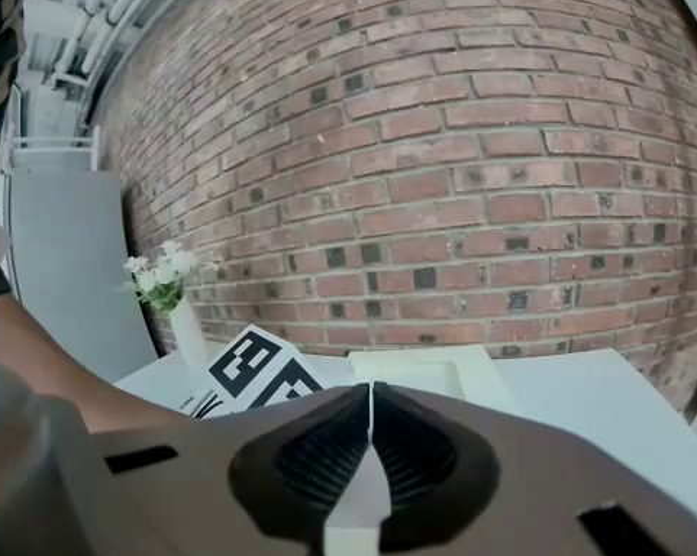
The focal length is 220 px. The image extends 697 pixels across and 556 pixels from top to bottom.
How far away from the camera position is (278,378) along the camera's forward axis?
0.486 feet

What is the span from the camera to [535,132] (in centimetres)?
25.3

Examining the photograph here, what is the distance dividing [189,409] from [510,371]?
62.4 centimetres

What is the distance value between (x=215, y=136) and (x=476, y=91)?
63.4 centimetres

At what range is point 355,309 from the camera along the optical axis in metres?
0.460

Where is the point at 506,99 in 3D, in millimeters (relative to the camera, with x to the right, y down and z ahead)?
(267, -316, 256)

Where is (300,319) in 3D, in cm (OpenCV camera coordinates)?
(-11.6, 9.9, 52.3)

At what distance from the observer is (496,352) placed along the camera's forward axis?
0.366 m

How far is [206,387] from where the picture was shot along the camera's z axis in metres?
0.429

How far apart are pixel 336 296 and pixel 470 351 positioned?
0.929 feet

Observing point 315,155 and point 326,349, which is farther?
point 326,349

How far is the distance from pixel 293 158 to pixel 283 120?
0.097m

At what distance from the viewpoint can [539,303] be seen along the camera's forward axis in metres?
0.315

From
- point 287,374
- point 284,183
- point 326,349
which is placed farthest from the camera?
point 326,349

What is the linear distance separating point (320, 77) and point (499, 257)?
0.509 metres

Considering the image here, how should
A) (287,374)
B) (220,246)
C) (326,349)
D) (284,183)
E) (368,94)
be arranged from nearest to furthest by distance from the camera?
1. (287,374)
2. (368,94)
3. (284,183)
4. (326,349)
5. (220,246)

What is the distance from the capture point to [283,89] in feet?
1.308

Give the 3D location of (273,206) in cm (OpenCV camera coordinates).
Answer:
(-17.3, -16.2, 47.7)

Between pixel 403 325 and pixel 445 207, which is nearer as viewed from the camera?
pixel 445 207

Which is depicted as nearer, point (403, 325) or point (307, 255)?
point (403, 325)

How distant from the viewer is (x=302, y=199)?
17.53 inches

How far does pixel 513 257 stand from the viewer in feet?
1.050

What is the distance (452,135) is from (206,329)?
884mm
